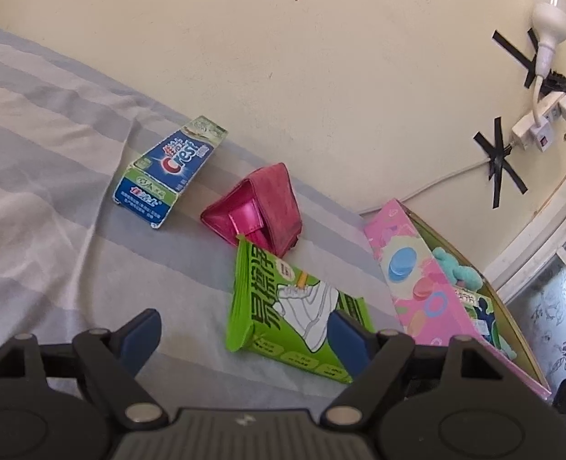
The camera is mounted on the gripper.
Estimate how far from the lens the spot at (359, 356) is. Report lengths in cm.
Around 11 centimeters.
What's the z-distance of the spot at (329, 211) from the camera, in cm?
It's about 44 centimeters away.
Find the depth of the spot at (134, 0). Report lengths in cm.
The depth is 31 centimeters.
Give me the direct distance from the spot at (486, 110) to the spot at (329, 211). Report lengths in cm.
About 32 centimeters.
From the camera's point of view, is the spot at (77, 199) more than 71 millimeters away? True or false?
True.
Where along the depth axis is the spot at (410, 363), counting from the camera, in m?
Depth: 0.09 meters.
